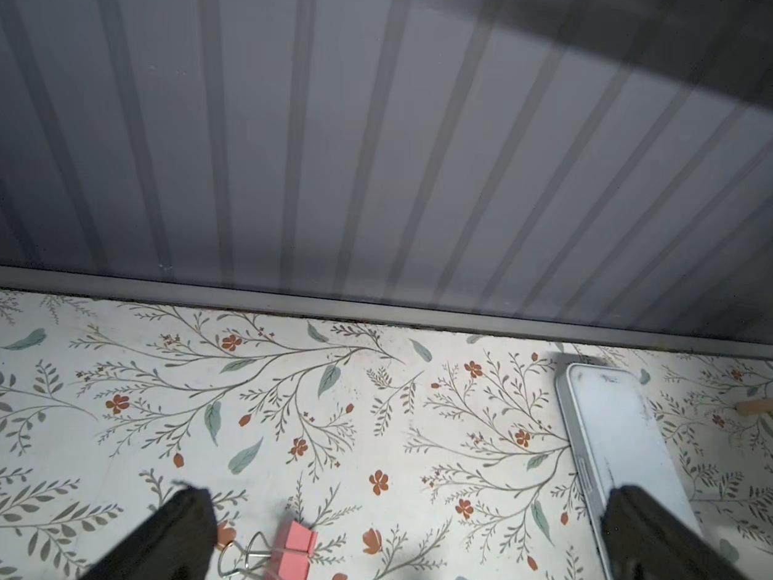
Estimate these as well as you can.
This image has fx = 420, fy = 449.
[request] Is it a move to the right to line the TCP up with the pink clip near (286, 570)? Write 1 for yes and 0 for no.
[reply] 0
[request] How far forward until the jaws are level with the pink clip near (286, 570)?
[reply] About 100 mm
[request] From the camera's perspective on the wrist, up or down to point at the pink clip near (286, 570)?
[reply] Down
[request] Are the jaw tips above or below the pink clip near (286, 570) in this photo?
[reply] Above
